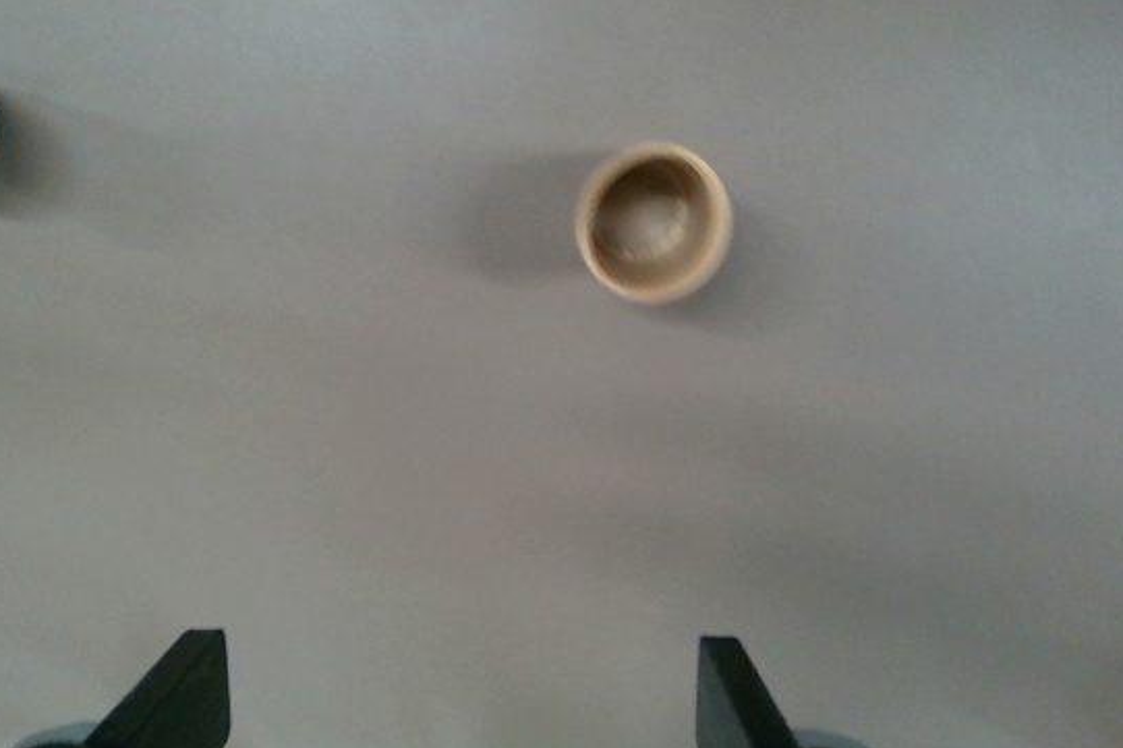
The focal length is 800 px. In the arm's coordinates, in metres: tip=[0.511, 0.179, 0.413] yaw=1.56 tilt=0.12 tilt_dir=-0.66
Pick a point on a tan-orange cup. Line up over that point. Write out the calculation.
Tan-orange cup: pixel (653, 208)
Going straight down, the gripper lands at: (544, 322)
Error right in the picture ≈ 0.075 m
Error up in the picture ≈ 0.080 m
Picture right, in the arm's axes = (cos(yaw), sin(yaw)) = (cos(1.56), sin(1.56)) = (0.011, 1.000)
Picture up, in the arm's axes = (-sin(yaw), cos(yaw)) = (-1.000, 0.011)
Move = error right × picture right + error up × picture up = 0.075 × (0.011, 1.000) + 0.080 × (-1.000, 0.011) = (-0.079, 0.076) m
Goal = tip + move = (0.511, 0.179) + (-0.079, 0.076) = (0.432, 0.255) m
Distance to move = √((-0.079)² + 0.076²) = 0.110 m
Lined up to begin with (within 0.02 m)? 0.110 ≥ 0.02, so no
